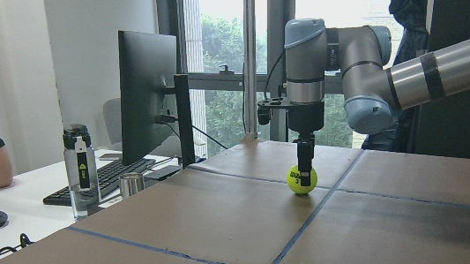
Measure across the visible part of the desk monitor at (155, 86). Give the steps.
Actual span ≈ 30.7 cm
Opposite edges: (153, 34), (158, 145)
Span in pixels = √((158 - 153)² + (145 - 34)²) = 111 px
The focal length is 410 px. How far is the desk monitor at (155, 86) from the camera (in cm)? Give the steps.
Distance from the camera = focal length · actual span / span in pixels = 410 · 30.7 / 111 = 113.4 cm
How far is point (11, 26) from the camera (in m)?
2.137
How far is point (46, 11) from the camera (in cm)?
205.5
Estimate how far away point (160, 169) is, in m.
1.374
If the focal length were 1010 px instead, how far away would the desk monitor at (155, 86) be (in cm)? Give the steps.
Distance from the camera = focal length · actual span / span in pixels = 1010 · 30.7 / 111 = 279.3 cm
